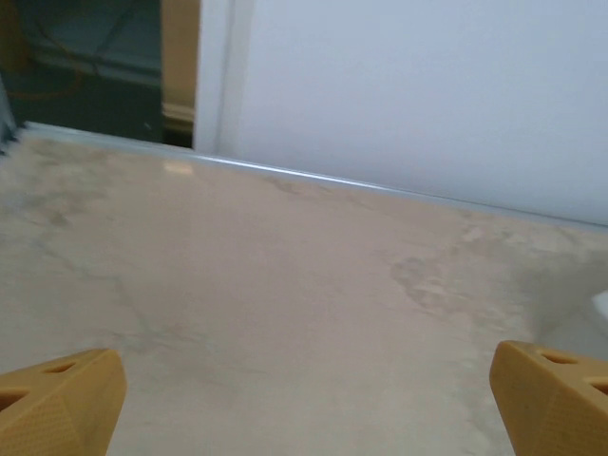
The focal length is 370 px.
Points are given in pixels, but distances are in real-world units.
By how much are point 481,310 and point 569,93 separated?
1.183 ft

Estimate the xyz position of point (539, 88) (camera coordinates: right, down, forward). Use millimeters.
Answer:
(344, -197, 526)

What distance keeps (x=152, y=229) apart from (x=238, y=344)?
0.523 ft

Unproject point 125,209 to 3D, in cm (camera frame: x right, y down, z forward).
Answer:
(-19.0, -1.8, 40.3)

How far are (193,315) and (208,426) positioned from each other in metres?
0.094

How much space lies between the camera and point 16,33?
6.155 feet

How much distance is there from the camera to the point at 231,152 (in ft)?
1.968

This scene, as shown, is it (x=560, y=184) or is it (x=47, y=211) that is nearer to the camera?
(x=47, y=211)

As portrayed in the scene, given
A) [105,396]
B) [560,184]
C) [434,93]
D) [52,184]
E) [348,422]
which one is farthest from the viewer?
[560,184]

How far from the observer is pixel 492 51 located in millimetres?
489

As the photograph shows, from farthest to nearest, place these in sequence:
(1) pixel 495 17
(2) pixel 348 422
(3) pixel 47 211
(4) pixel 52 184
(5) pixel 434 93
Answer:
(5) pixel 434 93 > (1) pixel 495 17 > (4) pixel 52 184 > (3) pixel 47 211 > (2) pixel 348 422

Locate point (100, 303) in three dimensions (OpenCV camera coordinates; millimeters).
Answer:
(-174, 68, 319)

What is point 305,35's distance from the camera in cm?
47.6

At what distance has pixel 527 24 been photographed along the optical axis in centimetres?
46.6

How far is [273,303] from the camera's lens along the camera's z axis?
360 millimetres

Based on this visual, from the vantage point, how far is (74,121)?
1772mm

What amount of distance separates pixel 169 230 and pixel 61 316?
0.130m

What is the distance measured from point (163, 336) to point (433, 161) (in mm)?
495

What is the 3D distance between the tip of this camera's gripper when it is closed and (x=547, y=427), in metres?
0.053

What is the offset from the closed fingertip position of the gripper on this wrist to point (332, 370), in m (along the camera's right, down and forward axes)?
(0.028, 0.093, 0.231)

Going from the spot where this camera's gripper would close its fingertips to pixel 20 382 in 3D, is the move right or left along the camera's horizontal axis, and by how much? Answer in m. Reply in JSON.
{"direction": "left", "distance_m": 0.057}

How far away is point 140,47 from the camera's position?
2.315 m

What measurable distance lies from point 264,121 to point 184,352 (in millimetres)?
370

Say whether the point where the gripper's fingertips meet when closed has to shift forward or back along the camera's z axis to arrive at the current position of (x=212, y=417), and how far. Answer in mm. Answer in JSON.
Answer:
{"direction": "forward", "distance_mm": 182}

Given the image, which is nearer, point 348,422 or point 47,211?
point 348,422

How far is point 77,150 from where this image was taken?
453 mm

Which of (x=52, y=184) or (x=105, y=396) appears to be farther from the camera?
(x=52, y=184)
